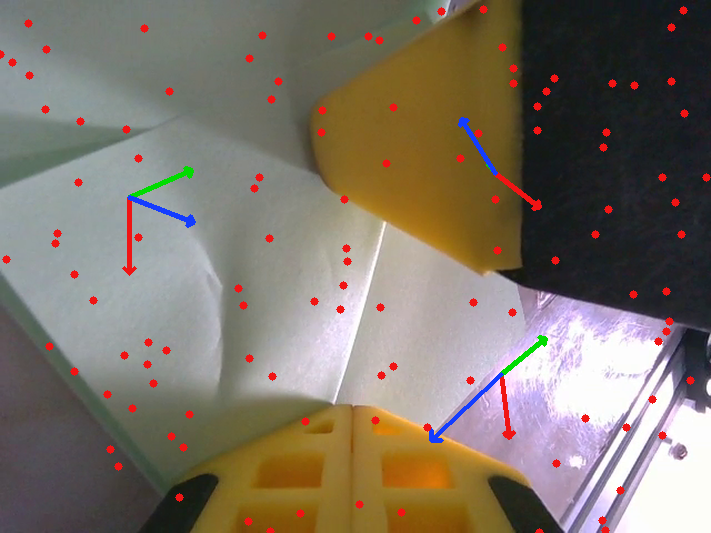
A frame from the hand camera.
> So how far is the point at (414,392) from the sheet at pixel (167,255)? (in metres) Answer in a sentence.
The point at (414,392) and the sheet at pixel (167,255) sit about 0.069 m from each other.
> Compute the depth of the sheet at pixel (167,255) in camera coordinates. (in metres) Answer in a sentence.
From the viewpoint of this photo, the sheet at pixel (167,255) is 0.065 m away.
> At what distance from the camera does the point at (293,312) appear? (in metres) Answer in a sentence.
Seen from the camera, the point at (293,312) lies at a depth of 0.080 m.
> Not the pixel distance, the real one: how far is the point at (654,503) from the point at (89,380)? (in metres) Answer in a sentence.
The actual distance between the point at (654,503) and the point at (89,380) is close to 0.322 m.
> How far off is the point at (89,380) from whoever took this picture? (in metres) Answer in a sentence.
The image puts the point at (89,380) at a depth of 0.062 m.
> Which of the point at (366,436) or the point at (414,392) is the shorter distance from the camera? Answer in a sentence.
Looking at the point at (366,436) and the point at (414,392), what sits nearer the lens is the point at (366,436).
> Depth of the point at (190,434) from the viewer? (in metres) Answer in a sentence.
In this image, the depth of the point at (190,434) is roughly 0.072 m.
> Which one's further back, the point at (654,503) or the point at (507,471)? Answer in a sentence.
Measured from the camera, the farther of the point at (654,503) and the point at (507,471) is the point at (654,503).
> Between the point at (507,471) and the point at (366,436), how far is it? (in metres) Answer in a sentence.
The point at (507,471) lies at a distance from the point at (366,436) of about 0.023 m.
